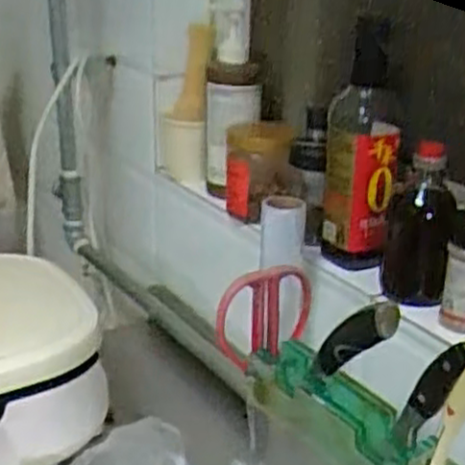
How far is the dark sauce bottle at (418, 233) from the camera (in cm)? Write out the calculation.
Endpoints: (433, 140), (406, 304)
True span ≈ 15.4 cm
Span in pixels = √((433 − 406)² + (304 − 140)²) = 166 px
Focal length ≈ 760 px
Distance = focal length × true span / span in pixels = 760 × 15.4 / 166 = 70.5 cm
